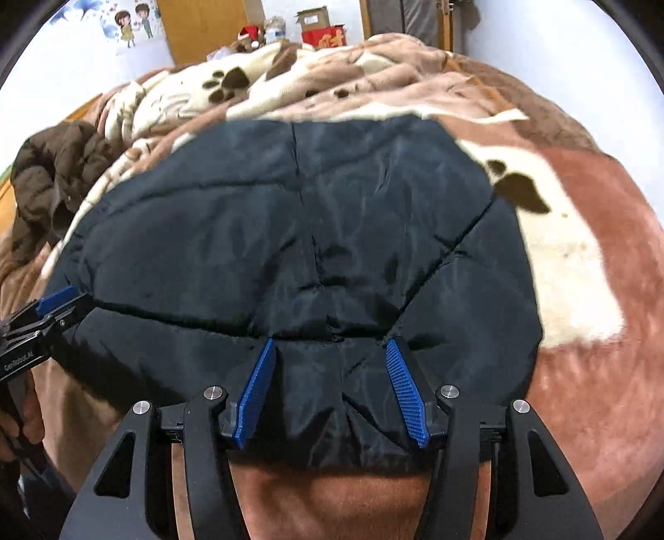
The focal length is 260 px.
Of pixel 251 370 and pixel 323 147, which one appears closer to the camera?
pixel 251 370

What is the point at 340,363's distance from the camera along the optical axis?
11.4 centimetres

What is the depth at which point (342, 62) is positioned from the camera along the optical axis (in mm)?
437

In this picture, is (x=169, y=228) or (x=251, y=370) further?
(x=169, y=228)

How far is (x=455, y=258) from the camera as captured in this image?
0.417 feet

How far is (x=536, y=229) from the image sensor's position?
0.184 metres

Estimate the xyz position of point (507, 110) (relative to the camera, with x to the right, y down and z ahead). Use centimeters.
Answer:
(33.1, -31.5, 31.2)

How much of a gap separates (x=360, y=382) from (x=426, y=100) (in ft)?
1.744

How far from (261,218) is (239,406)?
10.0 centimetres

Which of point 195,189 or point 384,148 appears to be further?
point 384,148

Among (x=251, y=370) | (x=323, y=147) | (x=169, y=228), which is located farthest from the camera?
(x=323, y=147)

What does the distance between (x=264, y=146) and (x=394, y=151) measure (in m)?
0.092

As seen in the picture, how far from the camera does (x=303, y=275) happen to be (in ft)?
0.422

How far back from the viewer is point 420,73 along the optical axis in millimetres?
466

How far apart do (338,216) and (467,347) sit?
96 mm

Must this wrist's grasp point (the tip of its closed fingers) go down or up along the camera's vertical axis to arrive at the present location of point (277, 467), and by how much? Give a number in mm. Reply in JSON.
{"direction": "down", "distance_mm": 57}

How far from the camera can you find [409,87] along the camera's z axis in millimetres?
443

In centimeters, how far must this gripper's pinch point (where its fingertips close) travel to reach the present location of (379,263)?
5.0

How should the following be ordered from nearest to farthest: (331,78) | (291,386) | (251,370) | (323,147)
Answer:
(251,370), (291,386), (323,147), (331,78)

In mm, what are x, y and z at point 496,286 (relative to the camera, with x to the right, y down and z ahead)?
(89, 4, 116)

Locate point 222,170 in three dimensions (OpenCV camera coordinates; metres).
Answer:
(-0.072, -0.072, 0.148)

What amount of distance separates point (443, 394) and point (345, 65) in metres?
0.645

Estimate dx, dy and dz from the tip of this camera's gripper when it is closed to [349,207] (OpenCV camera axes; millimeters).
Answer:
(10, -77, 12)

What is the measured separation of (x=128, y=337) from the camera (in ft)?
0.359

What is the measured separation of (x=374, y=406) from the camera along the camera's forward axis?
101 mm

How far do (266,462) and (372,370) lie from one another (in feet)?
0.234

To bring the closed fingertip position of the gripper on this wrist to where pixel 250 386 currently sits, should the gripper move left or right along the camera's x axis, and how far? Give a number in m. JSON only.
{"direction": "left", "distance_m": 0.028}
